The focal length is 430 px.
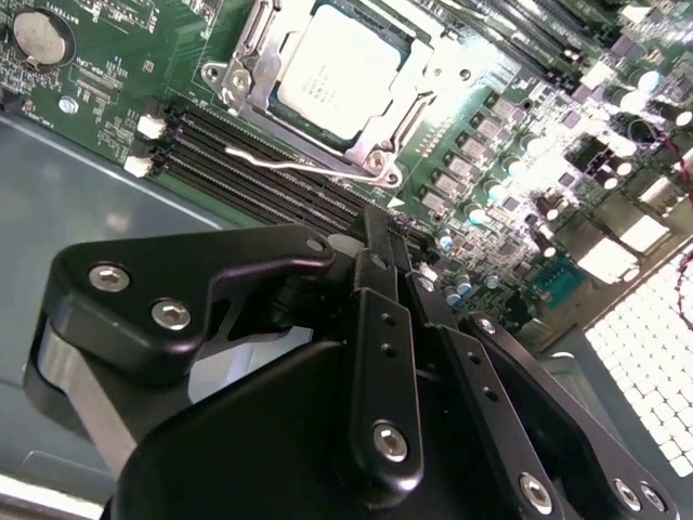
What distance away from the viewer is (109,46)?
181 millimetres

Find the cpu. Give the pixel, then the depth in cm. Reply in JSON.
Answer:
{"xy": [338, 67], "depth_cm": 17.6}

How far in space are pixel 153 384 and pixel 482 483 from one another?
0.055m

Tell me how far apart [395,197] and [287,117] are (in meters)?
0.065

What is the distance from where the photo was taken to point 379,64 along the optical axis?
175 mm

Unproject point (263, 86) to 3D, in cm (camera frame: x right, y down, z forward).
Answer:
(-3.4, -7.3, 18.1)

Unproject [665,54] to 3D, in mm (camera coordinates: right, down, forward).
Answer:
(135, -85, 178)

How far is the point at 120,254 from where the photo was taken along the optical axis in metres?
0.076

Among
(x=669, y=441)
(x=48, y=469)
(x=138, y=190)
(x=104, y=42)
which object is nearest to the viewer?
(x=48, y=469)

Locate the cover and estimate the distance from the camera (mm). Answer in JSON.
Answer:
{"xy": [381, 144], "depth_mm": 198}

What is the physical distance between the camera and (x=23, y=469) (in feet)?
0.307

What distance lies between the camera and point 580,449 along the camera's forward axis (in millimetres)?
85

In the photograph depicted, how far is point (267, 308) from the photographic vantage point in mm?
105

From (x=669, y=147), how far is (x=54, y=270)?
0.775ft

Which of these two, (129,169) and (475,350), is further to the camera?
(129,169)

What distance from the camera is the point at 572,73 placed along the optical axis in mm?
172

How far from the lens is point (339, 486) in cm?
6.1

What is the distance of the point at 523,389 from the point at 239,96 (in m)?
0.160

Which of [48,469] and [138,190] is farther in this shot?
[138,190]
